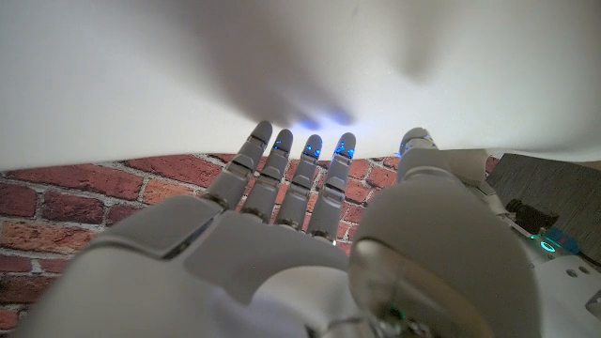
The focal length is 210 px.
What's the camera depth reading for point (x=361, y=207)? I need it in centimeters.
68.3 centimetres.
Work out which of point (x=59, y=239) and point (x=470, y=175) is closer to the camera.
Point (x=470, y=175).
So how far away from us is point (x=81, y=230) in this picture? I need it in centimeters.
42.8 centimetres.
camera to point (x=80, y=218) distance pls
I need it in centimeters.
41.9 centimetres.
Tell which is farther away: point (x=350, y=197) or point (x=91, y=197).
Point (x=350, y=197).
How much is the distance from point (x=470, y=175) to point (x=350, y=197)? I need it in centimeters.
33.5 centimetres.
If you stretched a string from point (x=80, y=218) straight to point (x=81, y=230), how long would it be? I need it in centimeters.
2.7 centimetres.
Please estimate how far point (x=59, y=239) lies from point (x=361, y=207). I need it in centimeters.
72.7 centimetres.
